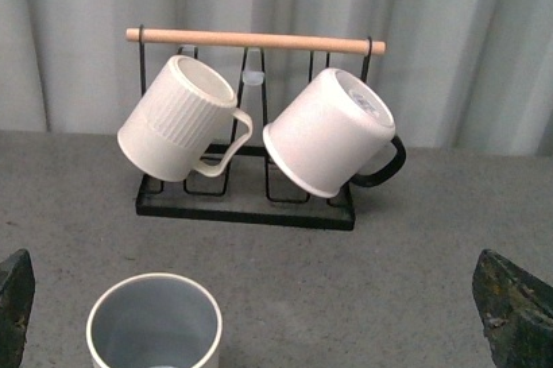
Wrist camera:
**You're looking through the wrist camera. How would you move to aim straight at the cup @ (154, 326)?
[A] 4 cm to the right, then 23 cm up [B] 4 cm to the right, then 23 cm down [C] 4 cm to the left, then 23 cm down [D] 4 cm to the left, then 23 cm up**
C

**Checking: how far is the cup @ (154, 326) from my camera right now?
[A] 22 cm [B] 38 cm**
B

